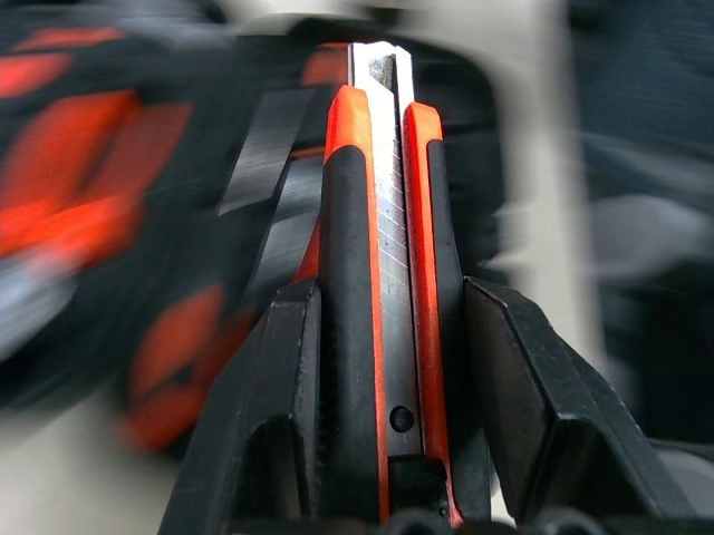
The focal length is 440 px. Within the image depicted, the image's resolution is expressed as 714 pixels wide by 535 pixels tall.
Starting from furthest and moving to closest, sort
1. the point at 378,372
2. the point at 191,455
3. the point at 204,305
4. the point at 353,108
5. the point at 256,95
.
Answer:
the point at 256,95
the point at 204,305
the point at 353,108
the point at 378,372
the point at 191,455

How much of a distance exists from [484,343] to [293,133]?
6.82 inches

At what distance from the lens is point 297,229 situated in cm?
19.3

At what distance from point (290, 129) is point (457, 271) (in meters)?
0.156

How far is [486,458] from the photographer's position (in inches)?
3.15

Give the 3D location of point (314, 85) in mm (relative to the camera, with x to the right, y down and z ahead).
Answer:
(-24, -101, 241)

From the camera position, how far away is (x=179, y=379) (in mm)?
150

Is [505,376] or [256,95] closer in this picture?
[505,376]

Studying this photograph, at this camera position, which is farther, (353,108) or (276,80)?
(276,80)

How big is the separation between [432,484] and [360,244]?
0.153 feet

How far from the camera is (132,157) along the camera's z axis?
0.198m

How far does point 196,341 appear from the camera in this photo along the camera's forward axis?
0.515 feet

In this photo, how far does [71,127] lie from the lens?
0.660ft

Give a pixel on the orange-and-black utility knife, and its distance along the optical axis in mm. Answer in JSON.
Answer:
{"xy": [379, 279], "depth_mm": 96}

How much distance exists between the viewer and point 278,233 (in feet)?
0.621

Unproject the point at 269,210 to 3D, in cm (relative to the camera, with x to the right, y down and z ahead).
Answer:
(-3.9, -2.6, 19.4)

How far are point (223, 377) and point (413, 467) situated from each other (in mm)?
37

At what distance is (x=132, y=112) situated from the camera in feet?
0.696
